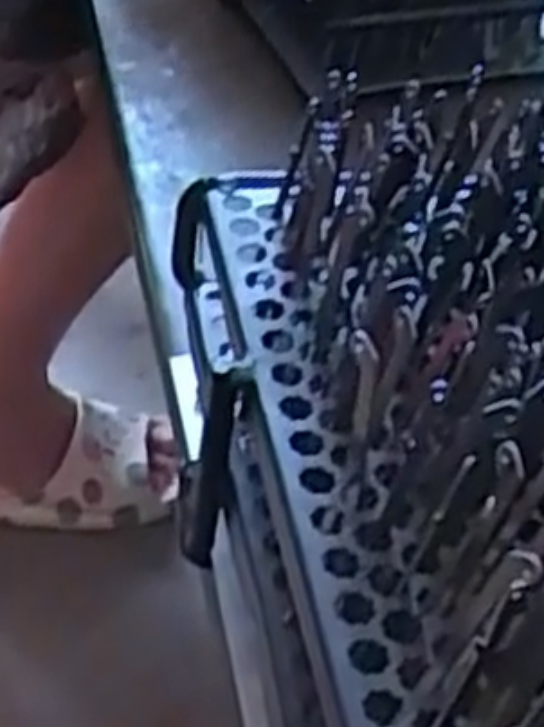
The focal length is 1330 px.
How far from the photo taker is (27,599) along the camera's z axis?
100.2cm

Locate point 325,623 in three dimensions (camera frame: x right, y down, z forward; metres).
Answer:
(0.011, 0.054, 0.281)

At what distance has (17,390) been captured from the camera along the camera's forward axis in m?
1.018

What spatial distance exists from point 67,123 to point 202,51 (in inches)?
9.95

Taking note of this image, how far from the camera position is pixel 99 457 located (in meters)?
1.023

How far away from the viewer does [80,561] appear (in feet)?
3.307

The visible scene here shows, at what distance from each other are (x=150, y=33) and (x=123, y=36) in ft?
0.041

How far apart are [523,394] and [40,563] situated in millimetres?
779

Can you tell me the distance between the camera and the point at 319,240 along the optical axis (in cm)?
36.2

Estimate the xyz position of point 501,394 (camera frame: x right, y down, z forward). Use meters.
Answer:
(0.048, 0.006, 0.281)

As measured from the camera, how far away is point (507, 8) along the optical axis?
56.7 cm

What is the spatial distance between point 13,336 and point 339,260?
663 millimetres

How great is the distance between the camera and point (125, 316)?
1.197 m

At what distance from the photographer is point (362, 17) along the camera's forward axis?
1.741ft

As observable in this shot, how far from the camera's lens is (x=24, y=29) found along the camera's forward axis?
756mm

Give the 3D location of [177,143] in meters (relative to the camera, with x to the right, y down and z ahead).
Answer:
(-0.038, -0.088, 0.528)
